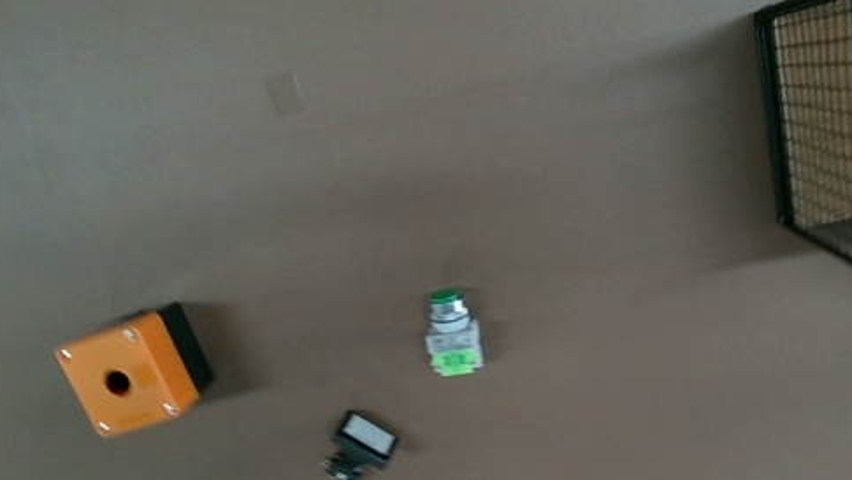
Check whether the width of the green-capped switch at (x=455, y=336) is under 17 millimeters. No
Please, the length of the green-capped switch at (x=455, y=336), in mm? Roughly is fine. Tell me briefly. around 69 millimeters
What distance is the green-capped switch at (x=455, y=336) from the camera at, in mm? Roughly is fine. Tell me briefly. About 532 millimeters from the camera.
